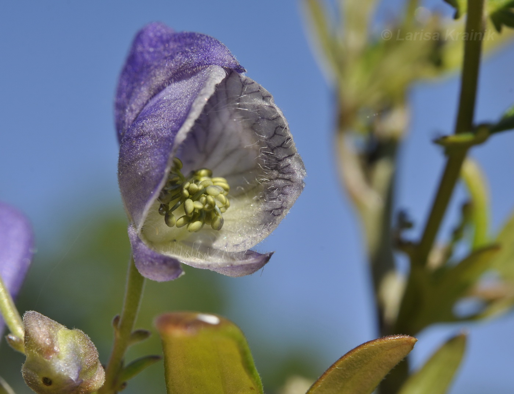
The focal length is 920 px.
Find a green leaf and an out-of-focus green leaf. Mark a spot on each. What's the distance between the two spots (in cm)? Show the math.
Green leaf: at (477, 201), depth ≈ 14.5 cm
Out-of-focus green leaf: at (443, 291), depth ≈ 12.7 cm
Difference in the image plane ≈ 1.5 cm
Depth difference = 14.5 - 12.7 = 1.8 cm
Straight-line distance = sqrt(difference in the image plane^2 + depth difference^2) = sqrt(1.5^2 + 1.8^2) = 2.3 cm
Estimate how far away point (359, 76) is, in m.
0.18
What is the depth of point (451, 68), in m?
0.17
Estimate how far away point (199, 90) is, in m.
0.10
